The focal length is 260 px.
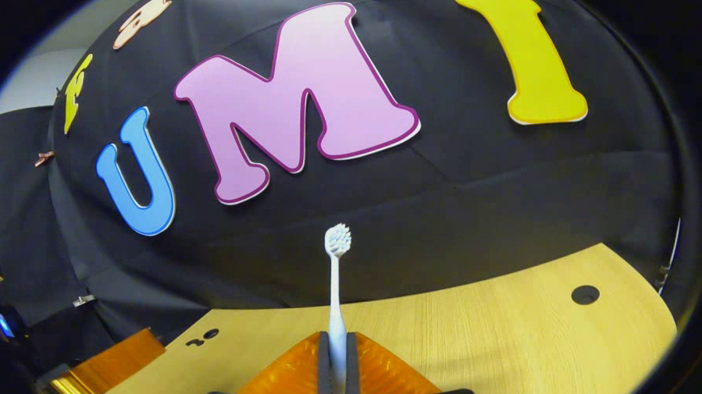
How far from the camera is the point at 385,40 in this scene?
11.05 inches

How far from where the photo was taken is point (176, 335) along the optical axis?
0.59m

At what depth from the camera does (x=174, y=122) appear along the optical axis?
0.37 metres

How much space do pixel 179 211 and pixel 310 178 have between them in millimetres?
315

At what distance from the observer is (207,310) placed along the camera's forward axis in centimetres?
64.0

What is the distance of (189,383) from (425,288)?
0.55 m

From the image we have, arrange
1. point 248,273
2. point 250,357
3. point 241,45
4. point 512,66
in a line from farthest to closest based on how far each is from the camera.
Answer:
point 248,273
point 250,357
point 241,45
point 512,66

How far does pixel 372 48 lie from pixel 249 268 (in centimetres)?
52.0

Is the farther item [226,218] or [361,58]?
[226,218]

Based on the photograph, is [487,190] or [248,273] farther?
[248,273]

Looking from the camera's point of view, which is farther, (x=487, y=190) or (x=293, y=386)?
(x=487, y=190)

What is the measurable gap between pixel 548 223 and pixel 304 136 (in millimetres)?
425

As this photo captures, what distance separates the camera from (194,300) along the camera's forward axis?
60.2 centimetres

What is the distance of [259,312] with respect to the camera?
56.5 centimetres

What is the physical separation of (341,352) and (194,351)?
1.974 feet

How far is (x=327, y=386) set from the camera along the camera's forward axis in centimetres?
6.6

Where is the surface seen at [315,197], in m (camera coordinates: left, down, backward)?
(0.056, 0.000, -0.390)

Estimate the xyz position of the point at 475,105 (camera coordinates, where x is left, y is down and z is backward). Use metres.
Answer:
(-0.170, -0.145, -0.293)

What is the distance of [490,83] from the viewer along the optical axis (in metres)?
0.28

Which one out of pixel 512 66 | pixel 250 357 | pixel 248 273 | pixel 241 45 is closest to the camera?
pixel 512 66

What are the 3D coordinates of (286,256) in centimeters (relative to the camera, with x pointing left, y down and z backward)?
(12.2, 12.8, -45.5)

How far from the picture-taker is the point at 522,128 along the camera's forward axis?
288 mm

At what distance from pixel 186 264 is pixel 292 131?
47.5cm
